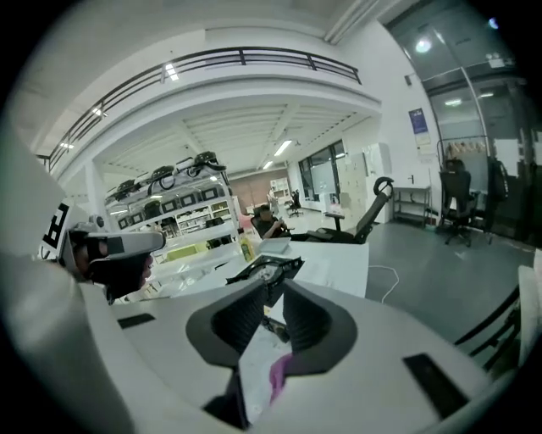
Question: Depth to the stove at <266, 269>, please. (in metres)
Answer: 0.449 metres, roughly.

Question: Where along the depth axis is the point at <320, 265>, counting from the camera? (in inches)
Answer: The point at <320, 265> sits about 15.5 inches away.

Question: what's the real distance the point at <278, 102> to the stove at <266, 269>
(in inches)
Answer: 84.6 inches or so.

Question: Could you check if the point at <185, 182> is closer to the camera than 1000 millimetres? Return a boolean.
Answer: false

